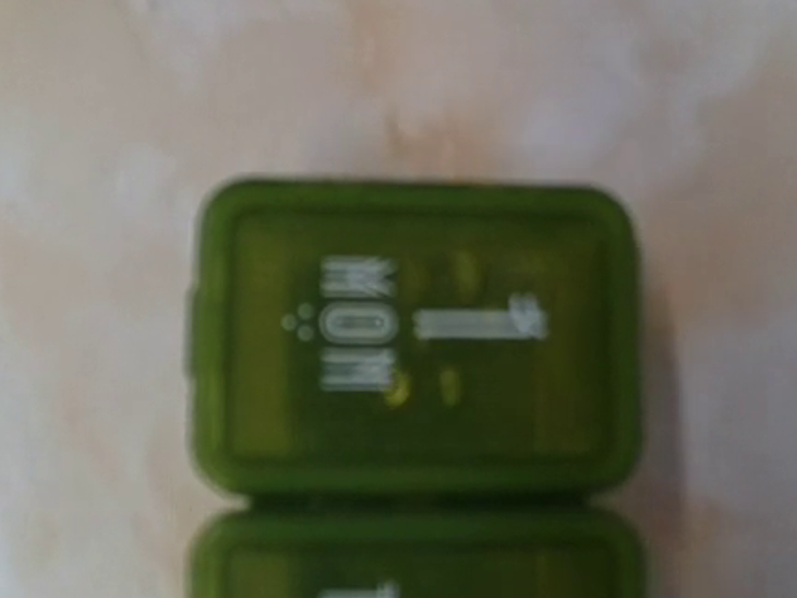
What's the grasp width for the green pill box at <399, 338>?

27 mm

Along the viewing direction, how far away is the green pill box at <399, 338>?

82 mm

